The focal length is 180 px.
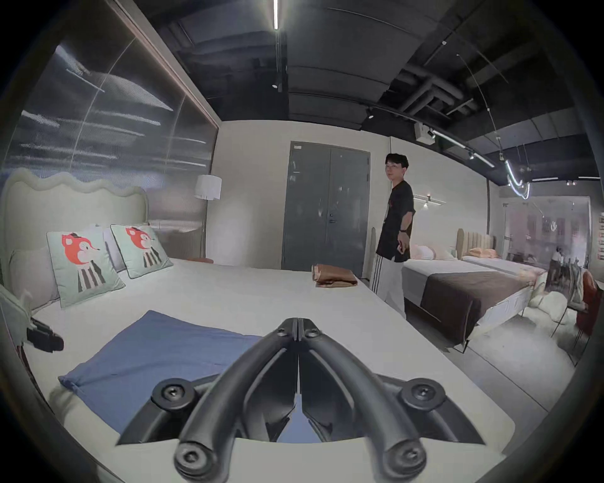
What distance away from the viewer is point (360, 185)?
294.5 cm

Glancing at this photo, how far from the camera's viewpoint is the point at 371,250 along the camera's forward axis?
299.0 cm

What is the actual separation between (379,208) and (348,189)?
0.685 metres

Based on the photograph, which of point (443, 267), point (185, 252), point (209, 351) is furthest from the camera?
point (185, 252)

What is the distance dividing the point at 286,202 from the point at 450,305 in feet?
8.679

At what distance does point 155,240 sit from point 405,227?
6.300 ft

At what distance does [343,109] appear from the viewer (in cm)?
229.2

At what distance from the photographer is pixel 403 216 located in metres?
1.228

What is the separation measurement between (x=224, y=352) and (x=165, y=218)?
2.018m

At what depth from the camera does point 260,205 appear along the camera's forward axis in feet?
9.439

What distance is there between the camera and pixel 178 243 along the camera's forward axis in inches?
80.09

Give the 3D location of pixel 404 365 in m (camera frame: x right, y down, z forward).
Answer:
(0.297, 0.359, 0.384)

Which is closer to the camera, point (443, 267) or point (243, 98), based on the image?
point (443, 267)

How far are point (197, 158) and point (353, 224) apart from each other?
2.791m

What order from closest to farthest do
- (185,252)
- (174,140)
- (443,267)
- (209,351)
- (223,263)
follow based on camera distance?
(209,351) < (174,140) < (443,267) < (185,252) < (223,263)

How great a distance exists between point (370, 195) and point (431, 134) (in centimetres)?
156.6

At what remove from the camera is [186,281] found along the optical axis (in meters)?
0.892

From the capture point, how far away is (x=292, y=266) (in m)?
3.030

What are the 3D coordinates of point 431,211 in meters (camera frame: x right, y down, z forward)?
(2.678, -0.640, 3.035)

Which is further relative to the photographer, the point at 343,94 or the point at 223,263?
the point at 223,263

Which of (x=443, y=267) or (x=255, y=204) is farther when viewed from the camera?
(x=255, y=204)

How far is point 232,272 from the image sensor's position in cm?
120.1

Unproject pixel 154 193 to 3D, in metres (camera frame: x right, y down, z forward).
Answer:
(-1.596, -0.525, 1.455)
